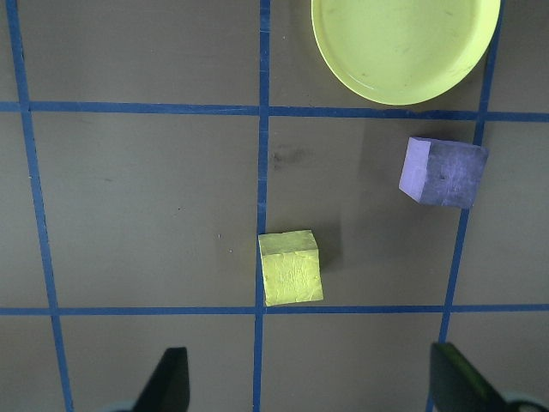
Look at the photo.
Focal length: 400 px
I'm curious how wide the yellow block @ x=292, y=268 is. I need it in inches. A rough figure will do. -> around 2 in
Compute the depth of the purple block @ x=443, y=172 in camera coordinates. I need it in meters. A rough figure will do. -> around 0.38 m
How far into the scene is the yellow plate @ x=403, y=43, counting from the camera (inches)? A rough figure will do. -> around 16 in
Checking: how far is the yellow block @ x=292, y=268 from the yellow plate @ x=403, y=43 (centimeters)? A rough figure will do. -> around 25 cm
